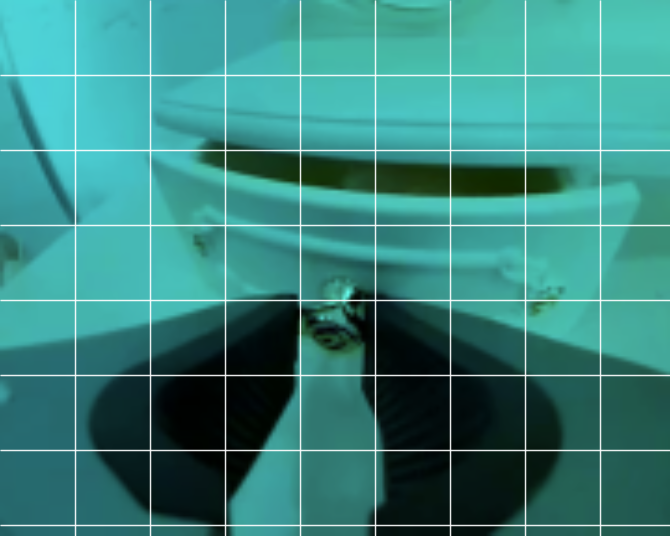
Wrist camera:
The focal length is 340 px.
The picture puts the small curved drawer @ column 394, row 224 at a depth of one hundred three millimetres.
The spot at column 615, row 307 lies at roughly one hundred forty-one millimetres from the camera.
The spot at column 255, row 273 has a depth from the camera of one hundred thirty-two millimetres.
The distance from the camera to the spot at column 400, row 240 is one hundred six millimetres.
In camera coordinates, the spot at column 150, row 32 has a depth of two hundred seventy-five millimetres.
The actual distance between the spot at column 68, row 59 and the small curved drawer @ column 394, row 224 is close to five hundred forty-three millimetres.
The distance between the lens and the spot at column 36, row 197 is five hundred sixty millimetres.
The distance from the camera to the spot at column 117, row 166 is four hundred fifty-six millimetres.
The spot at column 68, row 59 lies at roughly three hundred forty-seven millimetres from the camera.
